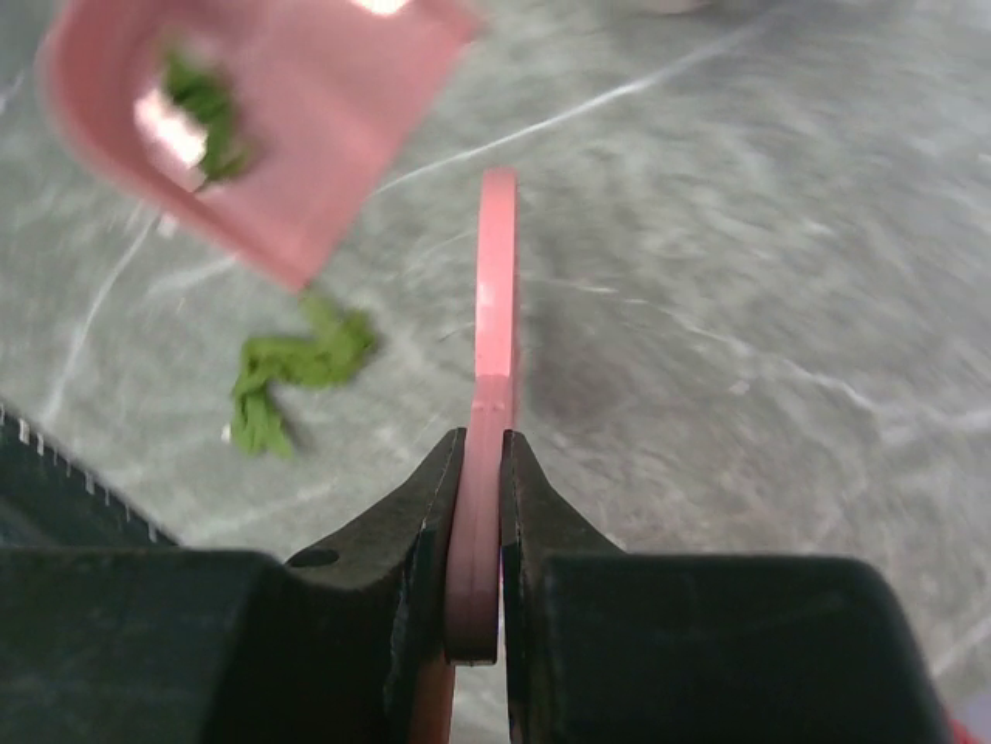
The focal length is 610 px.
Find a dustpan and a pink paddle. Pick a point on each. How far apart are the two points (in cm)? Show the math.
Dustpan: at (335, 78), depth ≈ 26.9 cm
Pink paddle: at (493, 347), depth ≈ 15.6 cm
Difference across the image ≈ 14.3 cm
Depth difference = 26.9 - 15.6 = 11.3 cm
Distance = √(difference across the image² + depth difference²) = √(14.3² + 11.3²) = 18.2 cm
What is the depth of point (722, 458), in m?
0.323
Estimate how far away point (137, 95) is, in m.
0.267
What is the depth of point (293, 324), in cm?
30.1
